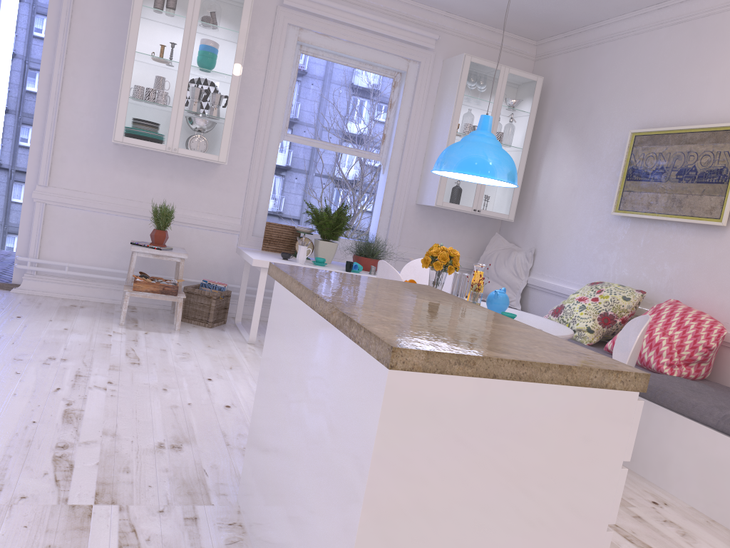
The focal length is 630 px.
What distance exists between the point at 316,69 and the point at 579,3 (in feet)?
7.16

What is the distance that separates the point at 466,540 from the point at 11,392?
2.33 metres

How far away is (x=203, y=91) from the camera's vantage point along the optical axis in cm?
468

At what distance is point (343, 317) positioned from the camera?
149 cm

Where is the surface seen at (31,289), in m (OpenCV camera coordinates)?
(-2.54, 0.12, 4.82)

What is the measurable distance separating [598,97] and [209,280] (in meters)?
3.46

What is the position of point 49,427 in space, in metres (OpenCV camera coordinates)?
(-1.27, 0.62, 2.54)

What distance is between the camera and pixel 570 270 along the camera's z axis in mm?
5148

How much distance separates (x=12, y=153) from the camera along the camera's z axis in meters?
7.58

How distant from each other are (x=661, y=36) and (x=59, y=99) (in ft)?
14.5

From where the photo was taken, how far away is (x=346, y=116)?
5635 mm

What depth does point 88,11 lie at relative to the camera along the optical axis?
15.4ft

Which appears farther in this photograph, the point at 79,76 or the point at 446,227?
the point at 446,227

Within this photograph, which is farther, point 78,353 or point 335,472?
point 78,353

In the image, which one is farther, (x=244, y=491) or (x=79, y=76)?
(x=79, y=76)

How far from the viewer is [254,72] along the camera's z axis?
5.16 m

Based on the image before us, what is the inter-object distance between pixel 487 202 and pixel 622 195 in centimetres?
129

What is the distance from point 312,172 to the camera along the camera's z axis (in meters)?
8.87

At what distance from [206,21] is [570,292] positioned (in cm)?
347

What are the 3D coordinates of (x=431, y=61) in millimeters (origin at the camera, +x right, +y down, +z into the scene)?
(597, -1900, 5664)

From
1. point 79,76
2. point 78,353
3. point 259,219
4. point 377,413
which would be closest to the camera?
point 377,413

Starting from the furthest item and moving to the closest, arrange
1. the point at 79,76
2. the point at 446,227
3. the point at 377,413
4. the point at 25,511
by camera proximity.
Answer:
the point at 446,227 > the point at 79,76 > the point at 25,511 > the point at 377,413

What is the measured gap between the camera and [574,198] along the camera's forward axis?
523cm
